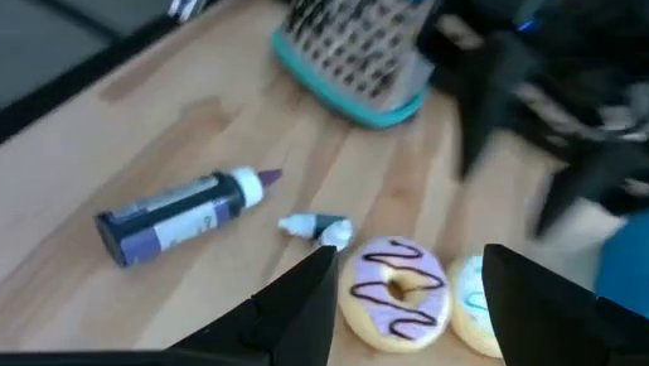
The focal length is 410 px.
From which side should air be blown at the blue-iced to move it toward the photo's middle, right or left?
Right
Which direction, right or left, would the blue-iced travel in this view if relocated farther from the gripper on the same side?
Right
